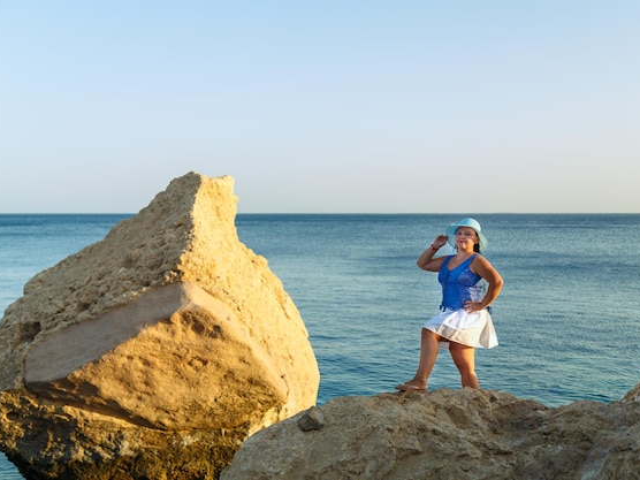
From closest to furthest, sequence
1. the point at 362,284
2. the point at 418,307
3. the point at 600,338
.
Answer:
the point at 600,338 < the point at 418,307 < the point at 362,284

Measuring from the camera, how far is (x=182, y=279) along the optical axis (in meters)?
5.07

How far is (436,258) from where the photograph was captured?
5.68 m

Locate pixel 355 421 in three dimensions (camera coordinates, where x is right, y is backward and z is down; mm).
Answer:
(174, -3452, 902)

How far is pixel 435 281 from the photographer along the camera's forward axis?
74.5 feet

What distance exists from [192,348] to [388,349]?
7703 millimetres

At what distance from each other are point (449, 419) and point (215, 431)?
7.08ft

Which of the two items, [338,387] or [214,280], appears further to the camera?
[338,387]

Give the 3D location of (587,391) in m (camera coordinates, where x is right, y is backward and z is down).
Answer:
(3.81, -9.84, 2.16)

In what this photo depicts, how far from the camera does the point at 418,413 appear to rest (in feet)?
11.8

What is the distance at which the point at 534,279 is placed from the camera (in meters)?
25.9

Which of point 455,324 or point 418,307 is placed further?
point 418,307

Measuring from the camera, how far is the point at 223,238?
589 centimetres

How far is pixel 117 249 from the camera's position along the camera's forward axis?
6.04 meters

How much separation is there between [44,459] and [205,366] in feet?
4.86

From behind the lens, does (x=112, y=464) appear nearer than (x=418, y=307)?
Yes

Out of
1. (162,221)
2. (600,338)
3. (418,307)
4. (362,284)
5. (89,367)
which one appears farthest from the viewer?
(362,284)

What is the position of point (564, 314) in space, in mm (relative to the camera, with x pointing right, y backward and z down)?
(5972, -16900, 1828)

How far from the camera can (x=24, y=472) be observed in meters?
5.45

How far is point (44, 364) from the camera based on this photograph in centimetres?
509

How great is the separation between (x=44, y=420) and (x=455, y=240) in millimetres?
3363

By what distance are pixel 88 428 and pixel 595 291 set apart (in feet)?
65.6

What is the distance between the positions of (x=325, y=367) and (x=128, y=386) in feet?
20.1
